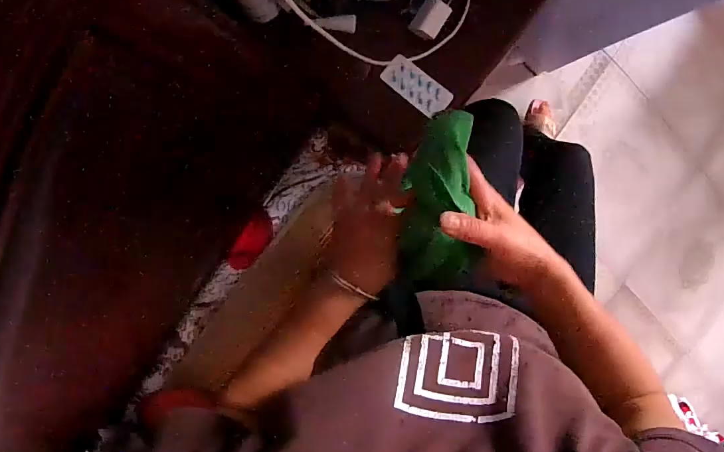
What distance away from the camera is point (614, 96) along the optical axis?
106.3cm

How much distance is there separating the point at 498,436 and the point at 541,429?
3.0 cm

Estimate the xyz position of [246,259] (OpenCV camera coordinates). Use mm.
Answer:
(-175, 51, 603)

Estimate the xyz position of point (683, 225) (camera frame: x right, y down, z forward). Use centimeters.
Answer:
(115.3, 1.2, 113.9)

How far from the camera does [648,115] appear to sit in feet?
3.501

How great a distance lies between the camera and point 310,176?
0.583m

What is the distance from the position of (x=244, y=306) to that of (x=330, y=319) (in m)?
0.296

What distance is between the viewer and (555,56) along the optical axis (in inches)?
40.81

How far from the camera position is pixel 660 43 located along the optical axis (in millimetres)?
992

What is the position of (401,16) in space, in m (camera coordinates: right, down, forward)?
(0.054, -0.297, 0.526)

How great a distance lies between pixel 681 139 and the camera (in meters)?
1.072

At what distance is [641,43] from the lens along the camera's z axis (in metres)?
1.003

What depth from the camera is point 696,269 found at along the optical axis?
1163 mm

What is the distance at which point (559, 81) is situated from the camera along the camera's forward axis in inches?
41.04
